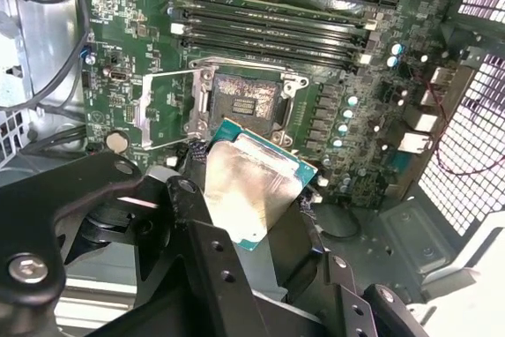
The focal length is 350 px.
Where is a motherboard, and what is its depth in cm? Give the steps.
Pixel: (315, 75)
Edges: (85, 104), (434, 104)
Apparent size = 434 - 85 = 349 px
True size: about 30.3 cm
Depth = focal length * true size / apparent size = 350 * 30.3 / 349 = 30.4 cm
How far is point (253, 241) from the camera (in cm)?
16.3
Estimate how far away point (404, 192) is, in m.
0.326
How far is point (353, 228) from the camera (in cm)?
34.0
